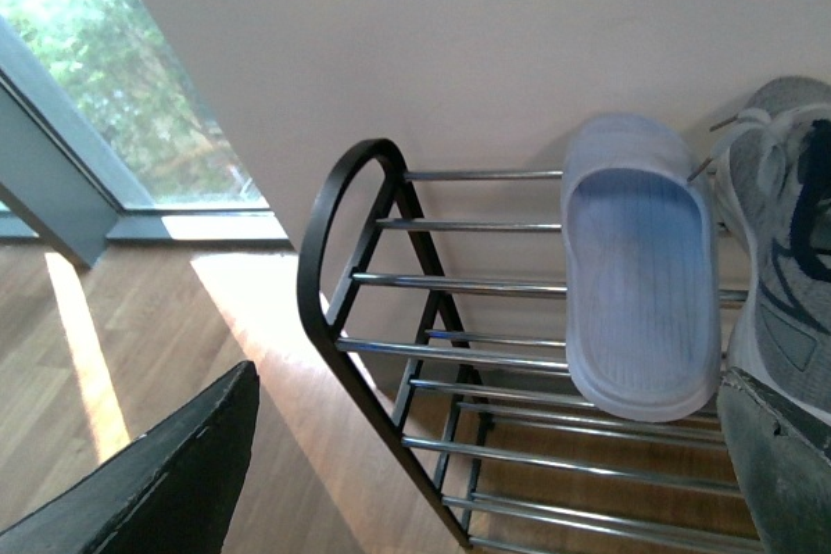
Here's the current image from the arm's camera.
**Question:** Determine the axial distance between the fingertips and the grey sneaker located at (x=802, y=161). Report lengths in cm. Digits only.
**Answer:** 16.3

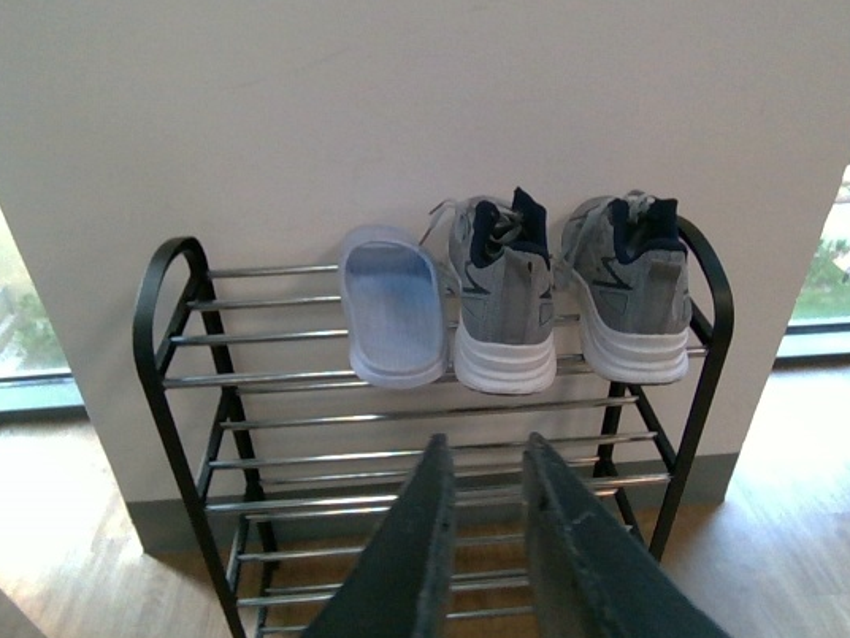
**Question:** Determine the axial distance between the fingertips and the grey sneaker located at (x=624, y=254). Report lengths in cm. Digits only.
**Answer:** 36.8

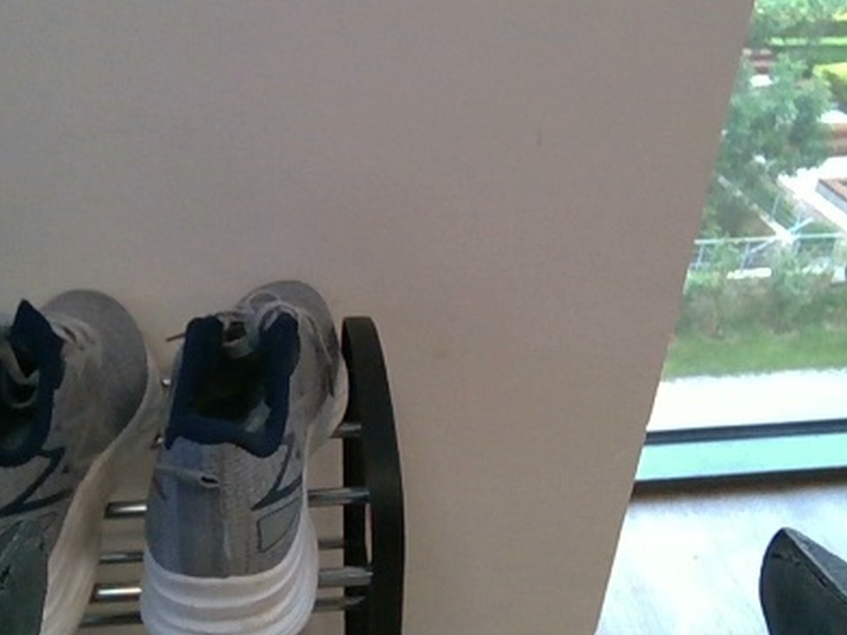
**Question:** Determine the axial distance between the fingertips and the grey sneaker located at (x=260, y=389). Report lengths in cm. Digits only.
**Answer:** 29.2

